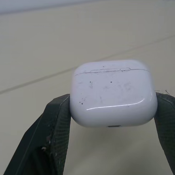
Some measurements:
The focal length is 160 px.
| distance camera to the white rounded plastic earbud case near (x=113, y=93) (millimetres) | 85 |
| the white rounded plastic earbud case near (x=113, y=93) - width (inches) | 1.9 |
